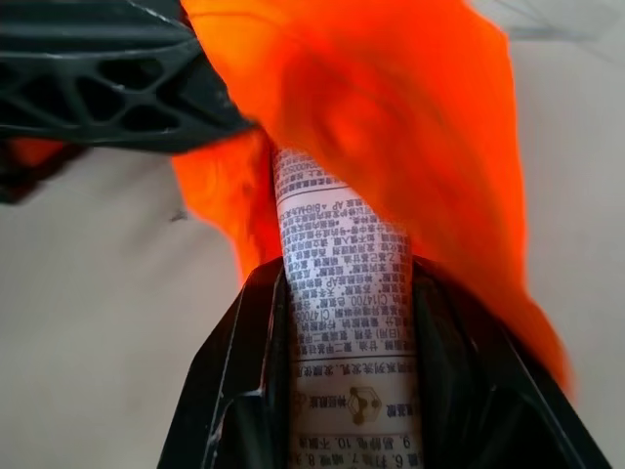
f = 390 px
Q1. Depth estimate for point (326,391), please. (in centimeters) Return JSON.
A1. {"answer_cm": 6.8}

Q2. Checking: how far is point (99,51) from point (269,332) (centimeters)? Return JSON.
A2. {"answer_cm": 5.6}

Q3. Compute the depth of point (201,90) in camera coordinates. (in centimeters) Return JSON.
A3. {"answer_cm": 7.3}

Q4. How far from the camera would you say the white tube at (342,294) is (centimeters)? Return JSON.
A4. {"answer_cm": 7.3}

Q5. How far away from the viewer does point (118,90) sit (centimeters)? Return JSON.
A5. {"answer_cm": 7.1}

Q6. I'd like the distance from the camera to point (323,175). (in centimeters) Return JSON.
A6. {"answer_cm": 8.0}

